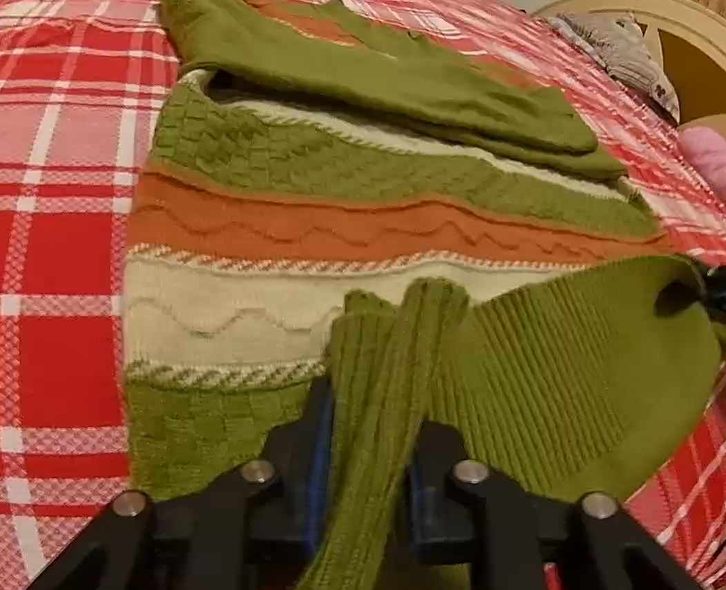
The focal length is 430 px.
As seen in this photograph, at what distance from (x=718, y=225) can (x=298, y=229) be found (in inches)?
30.81

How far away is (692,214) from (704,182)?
0.487 meters

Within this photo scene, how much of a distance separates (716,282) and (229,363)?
32.4 centimetres

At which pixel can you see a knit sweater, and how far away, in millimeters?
[307, 200], 165 millimeters

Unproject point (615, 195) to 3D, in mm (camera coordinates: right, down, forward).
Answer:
(234, -91, 335)

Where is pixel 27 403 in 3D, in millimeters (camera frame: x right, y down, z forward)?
(-90, 30, 85)

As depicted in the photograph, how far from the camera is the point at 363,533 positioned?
0.082 meters

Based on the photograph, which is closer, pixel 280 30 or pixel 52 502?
pixel 52 502

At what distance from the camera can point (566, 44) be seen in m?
1.154

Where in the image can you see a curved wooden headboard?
(694, 41)

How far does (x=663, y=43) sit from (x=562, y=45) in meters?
0.634

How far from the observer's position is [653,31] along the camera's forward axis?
3.889ft

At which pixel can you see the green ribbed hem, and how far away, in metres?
[577, 379], 0.155 metres

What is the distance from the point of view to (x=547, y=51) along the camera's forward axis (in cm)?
81.3

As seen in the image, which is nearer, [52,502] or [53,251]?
[52,502]

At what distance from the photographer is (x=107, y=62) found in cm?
17.0

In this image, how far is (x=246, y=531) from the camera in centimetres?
6.4

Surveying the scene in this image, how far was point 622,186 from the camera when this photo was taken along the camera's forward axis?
0.339 m

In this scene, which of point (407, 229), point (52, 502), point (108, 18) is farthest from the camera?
point (108, 18)

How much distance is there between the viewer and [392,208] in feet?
0.594
